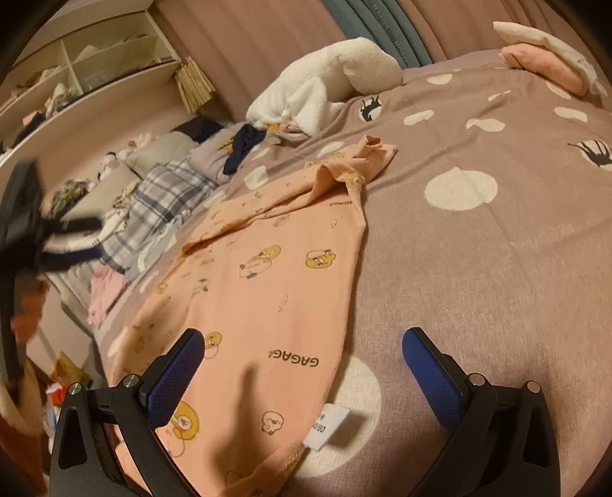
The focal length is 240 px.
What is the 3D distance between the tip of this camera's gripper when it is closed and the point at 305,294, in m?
0.027

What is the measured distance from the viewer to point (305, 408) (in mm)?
93

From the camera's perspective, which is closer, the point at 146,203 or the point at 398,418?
the point at 398,418

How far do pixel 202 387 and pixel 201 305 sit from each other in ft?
0.302

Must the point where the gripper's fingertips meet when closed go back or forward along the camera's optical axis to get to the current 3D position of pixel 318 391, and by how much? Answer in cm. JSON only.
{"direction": "back", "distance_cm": 3.2}

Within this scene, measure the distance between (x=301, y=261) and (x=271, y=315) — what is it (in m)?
0.051

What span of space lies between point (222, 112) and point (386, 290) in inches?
72.73

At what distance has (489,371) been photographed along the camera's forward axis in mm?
63

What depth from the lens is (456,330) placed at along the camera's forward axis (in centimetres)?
8.4

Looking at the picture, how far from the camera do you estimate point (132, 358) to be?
21.5cm

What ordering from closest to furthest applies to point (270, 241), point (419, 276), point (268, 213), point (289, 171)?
point (419, 276) → point (270, 241) → point (268, 213) → point (289, 171)

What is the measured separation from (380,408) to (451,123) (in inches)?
14.57

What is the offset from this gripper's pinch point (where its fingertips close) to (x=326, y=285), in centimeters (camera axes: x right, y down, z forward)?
(1.3, -2.2, 2.0)

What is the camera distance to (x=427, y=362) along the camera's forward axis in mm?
74

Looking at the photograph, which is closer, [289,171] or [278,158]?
[289,171]

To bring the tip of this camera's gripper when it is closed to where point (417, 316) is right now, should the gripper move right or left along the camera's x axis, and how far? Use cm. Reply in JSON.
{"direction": "right", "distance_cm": 5.2}

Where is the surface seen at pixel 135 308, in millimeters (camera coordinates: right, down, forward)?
(-318, 88, 354)

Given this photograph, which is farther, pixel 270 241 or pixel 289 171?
pixel 289 171

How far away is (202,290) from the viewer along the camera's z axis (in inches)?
9.04

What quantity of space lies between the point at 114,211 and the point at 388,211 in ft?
3.307

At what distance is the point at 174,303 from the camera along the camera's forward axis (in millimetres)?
256

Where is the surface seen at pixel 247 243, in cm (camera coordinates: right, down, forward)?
(-6.4, -2.0, 25.9)

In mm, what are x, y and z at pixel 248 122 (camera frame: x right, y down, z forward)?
(-217, -539, 778)

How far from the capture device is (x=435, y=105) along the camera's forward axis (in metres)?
0.341

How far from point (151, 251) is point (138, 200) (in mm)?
288

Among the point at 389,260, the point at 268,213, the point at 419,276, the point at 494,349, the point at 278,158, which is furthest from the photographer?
the point at 278,158

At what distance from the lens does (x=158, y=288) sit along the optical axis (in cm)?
33.8
